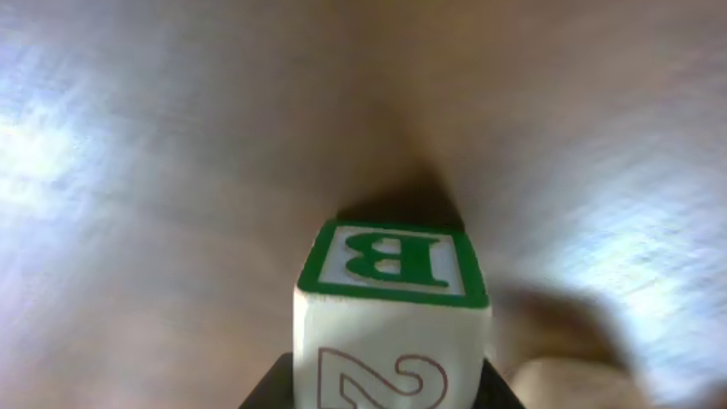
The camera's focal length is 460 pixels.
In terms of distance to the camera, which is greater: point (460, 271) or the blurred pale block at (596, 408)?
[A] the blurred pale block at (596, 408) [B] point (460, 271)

A

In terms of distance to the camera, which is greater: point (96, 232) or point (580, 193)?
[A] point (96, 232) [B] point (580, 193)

A

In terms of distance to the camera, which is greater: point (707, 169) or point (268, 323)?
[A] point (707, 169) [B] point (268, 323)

B

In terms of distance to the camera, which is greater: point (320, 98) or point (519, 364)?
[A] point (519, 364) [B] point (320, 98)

A

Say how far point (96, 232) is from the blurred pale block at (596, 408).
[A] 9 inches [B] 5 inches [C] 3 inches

B

